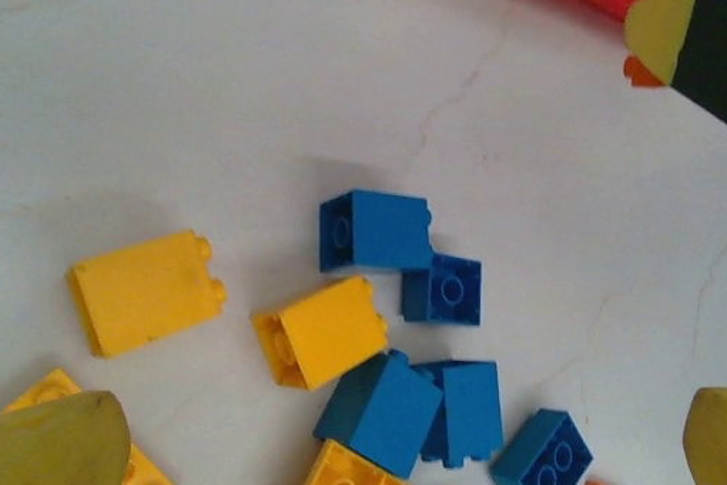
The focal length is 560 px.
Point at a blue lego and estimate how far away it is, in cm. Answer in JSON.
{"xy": [545, 460], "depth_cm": 28.0}
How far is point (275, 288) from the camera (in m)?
0.237
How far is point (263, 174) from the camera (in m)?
0.244
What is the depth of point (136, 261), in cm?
17.9
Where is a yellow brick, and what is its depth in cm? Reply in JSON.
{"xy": [143, 293], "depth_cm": 17.9}
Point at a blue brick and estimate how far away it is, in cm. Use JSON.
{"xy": [368, 228], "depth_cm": 23.2}
